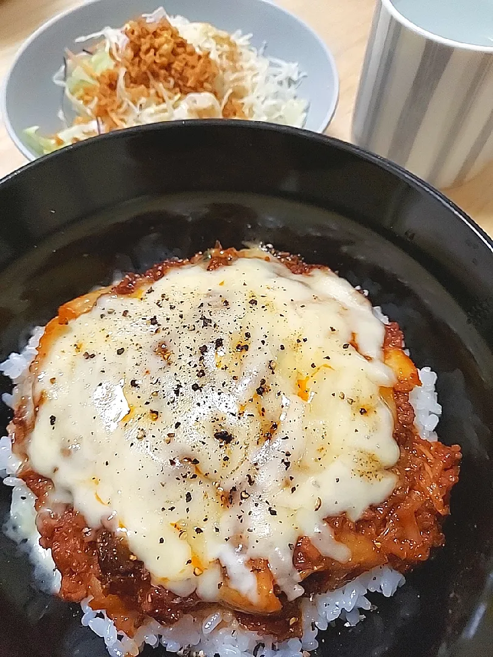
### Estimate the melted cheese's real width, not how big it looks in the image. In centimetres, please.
roughly 11.6 centimetres

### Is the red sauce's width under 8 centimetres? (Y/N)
N

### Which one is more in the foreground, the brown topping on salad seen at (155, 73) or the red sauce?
the red sauce

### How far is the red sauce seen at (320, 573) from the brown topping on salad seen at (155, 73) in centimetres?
roughly 23.1 centimetres

